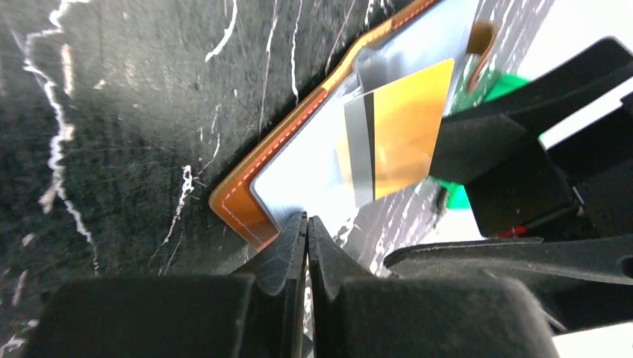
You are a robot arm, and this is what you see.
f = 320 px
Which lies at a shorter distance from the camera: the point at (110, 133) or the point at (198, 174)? The point at (110, 133), by the look of it.
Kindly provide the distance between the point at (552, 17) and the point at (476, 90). My estimate is 31.0 cm.
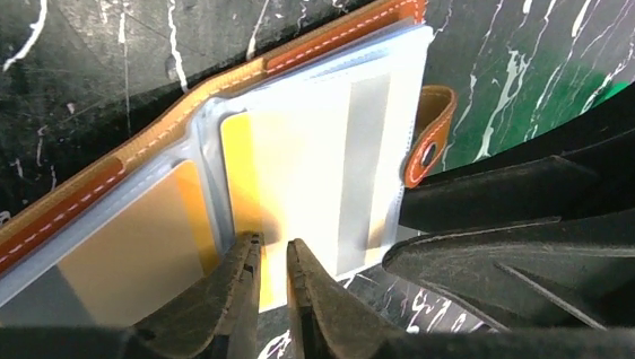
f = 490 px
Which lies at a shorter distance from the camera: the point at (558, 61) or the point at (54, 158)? The point at (54, 158), by the look of it.
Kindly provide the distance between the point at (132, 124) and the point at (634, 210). My estimate is 14.7 cm.
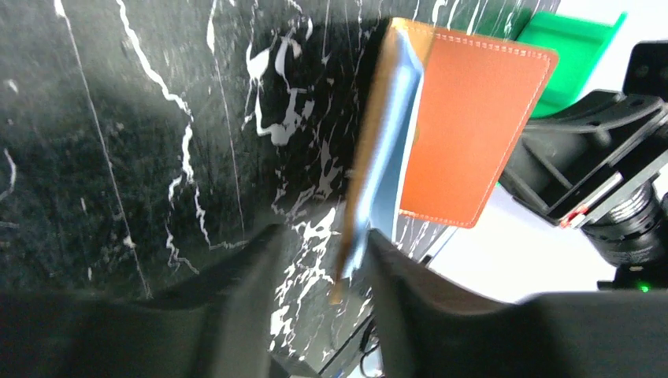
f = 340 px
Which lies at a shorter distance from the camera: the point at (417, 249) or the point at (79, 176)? The point at (79, 176), by the look of it.
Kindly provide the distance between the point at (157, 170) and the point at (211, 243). My estimate is 4.2 cm.
